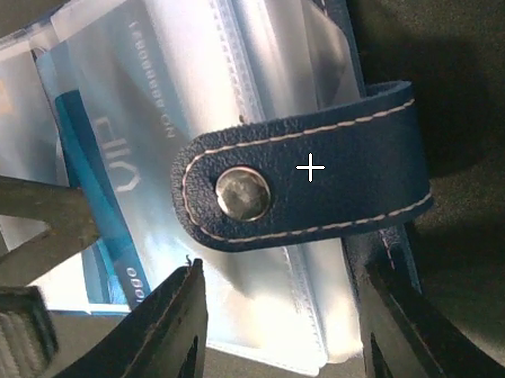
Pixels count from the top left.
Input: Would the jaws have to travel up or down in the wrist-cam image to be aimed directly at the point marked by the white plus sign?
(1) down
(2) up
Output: 2
